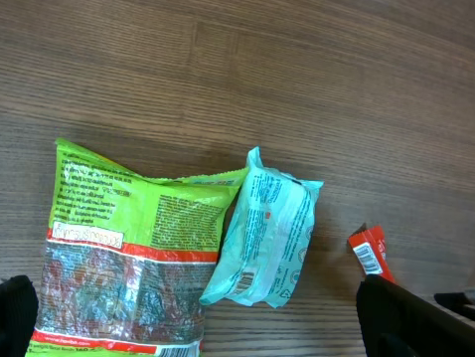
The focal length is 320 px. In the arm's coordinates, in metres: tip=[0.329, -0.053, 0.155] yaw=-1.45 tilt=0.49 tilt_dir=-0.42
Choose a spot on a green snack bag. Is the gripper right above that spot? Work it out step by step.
Green snack bag: pixel (134, 227)
Spot straight below the gripper: (145, 219)
Offset right in the image ≈ -0.008 m
Offset up in the image ≈ -0.006 m
Image right, in the arm's axes = (cos(yaw), sin(yaw)) = (cos(-1.45), sin(-1.45)) = (0.121, -0.993)
Image up, in the arm's axes = (-sin(yaw), cos(yaw)) = (0.993, 0.121)
Move = offset right × image right + offset up × image up = -0.008 × (0.121, -0.993) + (-0.006) × (0.993, 0.121) = (-0.007, 0.007) m
New position = tip + move = (0.329, -0.053) + (-0.007, 0.007) = (0.322, -0.046) m
Distance to move = √((-0.007)² + 0.007²) = 0.010 m
Lined up (within 0.02 m)? 0.010 < 0.02, so yes
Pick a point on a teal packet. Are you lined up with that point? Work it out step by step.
Teal packet: pixel (258, 268)
Spot straight below the gripper: (145, 219)
Offset right in the image ≈ 0.086 m
Offset up in the image ≈ -0.041 m
Image right, in the arm's axes = (cos(yaw), sin(yaw)) = (cos(-1.45), sin(-1.45)) = (0.121, -0.993)
Image up, in the arm's axes = (-sin(yaw), cos(yaw)) = (0.993, 0.121)
Move = offset right × image right + offset up × image up = 0.086 × (0.121, -0.993) + (-0.041) × (0.993, 0.121) = (-0.030, -0.090) m
New position = tip + move = (0.329, -0.053) + (-0.030, -0.090) = (0.299, -0.143) m
Distance to move = √((-0.030)² + (-0.090)²) = 0.095 m
Lined up (within 0.02 m)? 0.095 ≥ 0.02, so no
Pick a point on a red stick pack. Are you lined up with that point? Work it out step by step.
Red stick pack: pixel (367, 242)
Spot straight below the gripper: (145, 219)
Offset right in the image ≈ 0.220 m
Offset up in the image ≈ -0.035 m
Image right, in the arm's axes = (cos(yaw), sin(yaw)) = (cos(-1.45), sin(-1.45)) = (0.121, -0.993)
Image up, in the arm's axes = (-sin(yaw), cos(yaw)) = (0.993, 0.121)
Move = offset right × image right + offset up × image up = 0.220 × (0.121, -0.993) + (-0.035) × (0.993, 0.121) = (-0.008, -0.223) m
New position = tip + move = (0.329, -0.053) + (-0.008, -0.223) = (0.321, -0.276) m
Distance to move = √((-0.008)² + (-0.223)²) = 0.223 m
Lined up (within 0.02 m)? 0.223 ≥ 0.02, so no
